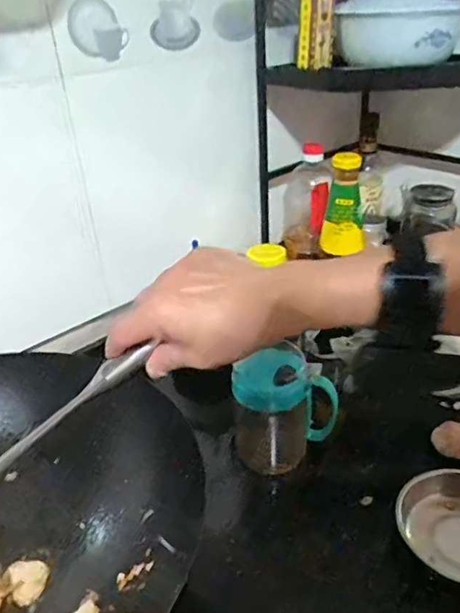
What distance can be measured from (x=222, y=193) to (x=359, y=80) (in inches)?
11.47

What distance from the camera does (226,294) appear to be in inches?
13.18

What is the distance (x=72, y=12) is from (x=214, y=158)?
301mm

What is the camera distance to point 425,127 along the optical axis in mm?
871

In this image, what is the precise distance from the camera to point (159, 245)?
2.848ft

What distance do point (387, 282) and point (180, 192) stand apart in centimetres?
58.9

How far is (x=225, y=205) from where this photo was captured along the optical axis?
91.8cm

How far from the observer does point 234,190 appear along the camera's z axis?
900mm

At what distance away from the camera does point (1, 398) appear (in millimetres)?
512

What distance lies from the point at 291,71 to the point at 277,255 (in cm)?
25.6

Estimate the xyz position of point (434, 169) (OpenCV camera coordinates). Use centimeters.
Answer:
(34.8, -23.3, 89.0)

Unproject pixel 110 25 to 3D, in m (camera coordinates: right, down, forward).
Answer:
(-0.136, -0.322, 0.628)

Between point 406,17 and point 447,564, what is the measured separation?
2.107 feet

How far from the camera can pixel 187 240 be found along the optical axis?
0.893m

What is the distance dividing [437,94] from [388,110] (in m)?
0.085

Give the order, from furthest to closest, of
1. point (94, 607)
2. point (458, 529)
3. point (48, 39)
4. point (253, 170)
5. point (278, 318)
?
point (253, 170), point (48, 39), point (458, 529), point (94, 607), point (278, 318)

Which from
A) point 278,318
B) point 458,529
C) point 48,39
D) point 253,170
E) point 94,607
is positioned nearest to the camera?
point 278,318

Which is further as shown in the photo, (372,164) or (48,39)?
(372,164)

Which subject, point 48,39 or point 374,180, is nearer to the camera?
point 48,39

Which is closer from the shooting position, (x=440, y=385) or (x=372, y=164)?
(x=440, y=385)

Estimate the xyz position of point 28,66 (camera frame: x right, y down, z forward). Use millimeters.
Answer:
(-213, -255, 584)

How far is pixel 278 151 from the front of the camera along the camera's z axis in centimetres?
91.7

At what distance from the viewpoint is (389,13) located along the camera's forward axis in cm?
68.0
